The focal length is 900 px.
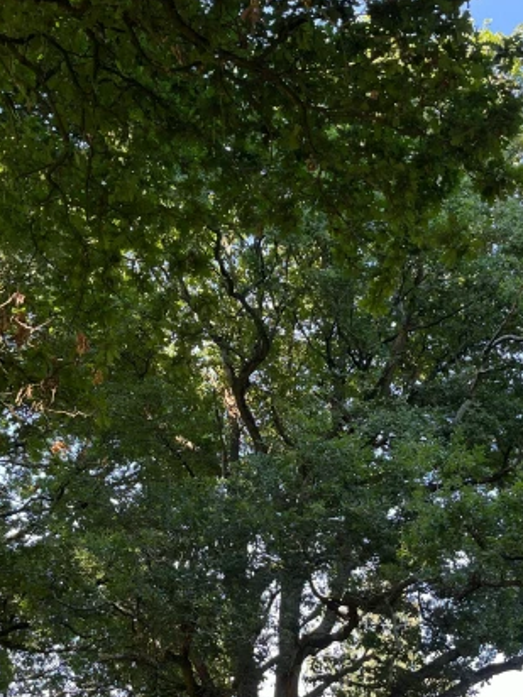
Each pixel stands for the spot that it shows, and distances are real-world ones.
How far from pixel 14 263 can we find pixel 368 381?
19.4 feet

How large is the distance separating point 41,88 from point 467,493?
20.1ft

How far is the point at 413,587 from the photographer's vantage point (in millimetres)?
10688

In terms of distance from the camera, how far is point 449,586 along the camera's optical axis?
32.3 feet

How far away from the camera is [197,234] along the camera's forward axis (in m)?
6.79

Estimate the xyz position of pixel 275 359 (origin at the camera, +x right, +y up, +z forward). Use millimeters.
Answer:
(215, -189, 14415)

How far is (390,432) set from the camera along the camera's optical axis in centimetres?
1092

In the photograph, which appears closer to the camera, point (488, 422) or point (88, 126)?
point (88, 126)

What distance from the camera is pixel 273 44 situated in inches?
159

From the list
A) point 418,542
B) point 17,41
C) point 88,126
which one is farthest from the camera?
point 418,542

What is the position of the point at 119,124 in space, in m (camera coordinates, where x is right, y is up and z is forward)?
(-0.72, 1.12, 4.72)

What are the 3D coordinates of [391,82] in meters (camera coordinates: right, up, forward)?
(0.59, 1.20, 4.27)

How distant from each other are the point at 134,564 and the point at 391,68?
7.19m

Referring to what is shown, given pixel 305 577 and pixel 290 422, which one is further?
pixel 290 422

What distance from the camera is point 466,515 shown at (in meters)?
9.35

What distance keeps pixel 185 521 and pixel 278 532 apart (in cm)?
111

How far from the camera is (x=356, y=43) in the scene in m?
4.26

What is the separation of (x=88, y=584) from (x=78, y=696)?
3150 mm

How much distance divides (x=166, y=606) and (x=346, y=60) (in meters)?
7.21

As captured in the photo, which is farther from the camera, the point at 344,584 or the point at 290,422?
the point at 290,422

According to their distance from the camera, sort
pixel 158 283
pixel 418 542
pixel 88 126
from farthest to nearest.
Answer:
1. pixel 158 283
2. pixel 418 542
3. pixel 88 126

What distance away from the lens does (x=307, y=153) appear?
4530 mm

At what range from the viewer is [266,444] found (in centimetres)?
1332
